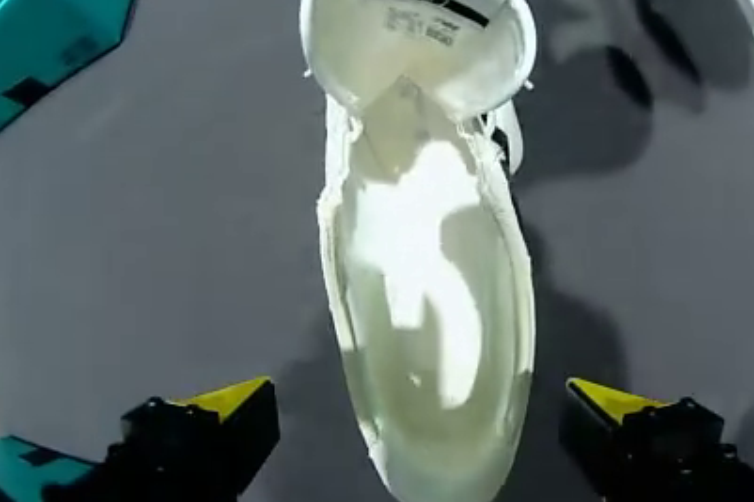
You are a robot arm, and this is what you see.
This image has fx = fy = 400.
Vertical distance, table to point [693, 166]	0in
